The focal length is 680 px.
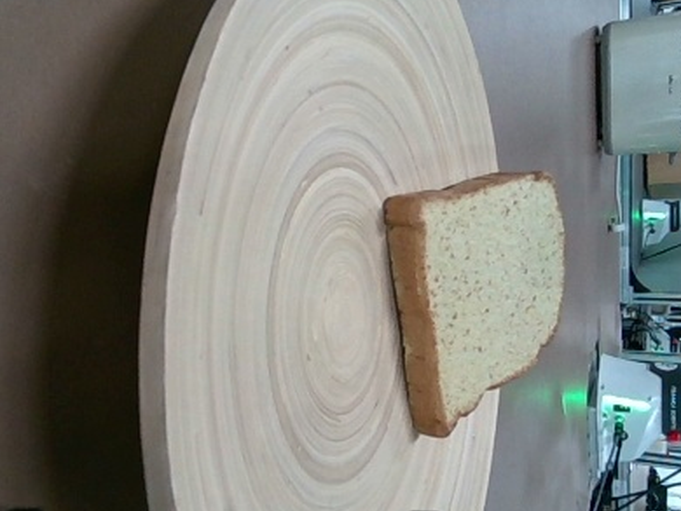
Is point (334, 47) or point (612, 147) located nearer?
point (334, 47)

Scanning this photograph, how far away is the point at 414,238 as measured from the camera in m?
0.306

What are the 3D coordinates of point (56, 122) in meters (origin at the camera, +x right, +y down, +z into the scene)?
(-0.068, -0.032, 0.156)

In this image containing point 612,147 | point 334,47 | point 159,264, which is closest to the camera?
point 159,264

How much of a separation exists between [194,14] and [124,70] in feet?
0.136

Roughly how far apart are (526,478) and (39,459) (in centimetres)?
62.4

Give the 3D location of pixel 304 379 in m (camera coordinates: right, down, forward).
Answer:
(-0.013, 0.045, 0.245)

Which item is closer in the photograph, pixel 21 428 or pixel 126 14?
pixel 21 428

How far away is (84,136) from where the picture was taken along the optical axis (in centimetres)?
16.5

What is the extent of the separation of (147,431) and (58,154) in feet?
0.232

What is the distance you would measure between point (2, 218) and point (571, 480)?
3.304 feet

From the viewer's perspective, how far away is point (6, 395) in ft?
0.462

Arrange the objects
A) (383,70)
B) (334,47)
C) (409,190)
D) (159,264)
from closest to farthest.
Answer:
1. (159,264)
2. (334,47)
3. (383,70)
4. (409,190)

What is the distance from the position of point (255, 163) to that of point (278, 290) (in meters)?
0.047

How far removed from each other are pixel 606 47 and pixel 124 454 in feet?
4.328

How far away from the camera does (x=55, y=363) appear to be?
6.09 inches

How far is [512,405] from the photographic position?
63.0 cm

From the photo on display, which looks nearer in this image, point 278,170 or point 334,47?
point 278,170

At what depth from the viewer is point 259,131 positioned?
20.0 centimetres

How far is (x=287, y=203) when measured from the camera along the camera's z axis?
0.229 m

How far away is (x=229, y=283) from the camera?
0.187 meters

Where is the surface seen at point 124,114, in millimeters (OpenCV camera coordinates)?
(-58, -38, 178)

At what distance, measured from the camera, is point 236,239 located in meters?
0.192
